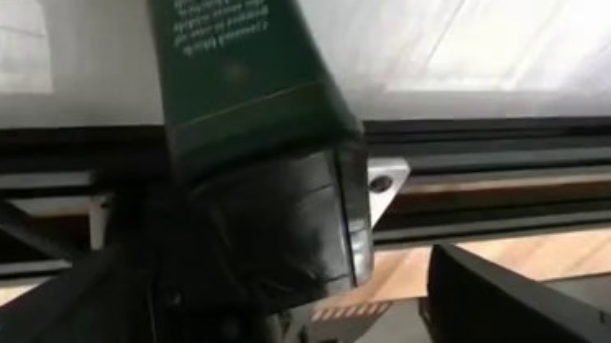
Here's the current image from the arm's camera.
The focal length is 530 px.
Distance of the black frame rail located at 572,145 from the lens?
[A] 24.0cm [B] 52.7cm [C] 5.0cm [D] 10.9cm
A
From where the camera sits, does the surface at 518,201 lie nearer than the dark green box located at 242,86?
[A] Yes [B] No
B
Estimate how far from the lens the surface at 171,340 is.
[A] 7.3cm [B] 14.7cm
B
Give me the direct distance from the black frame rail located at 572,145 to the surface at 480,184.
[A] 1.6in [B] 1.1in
A
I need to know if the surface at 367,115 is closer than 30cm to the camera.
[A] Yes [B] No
A
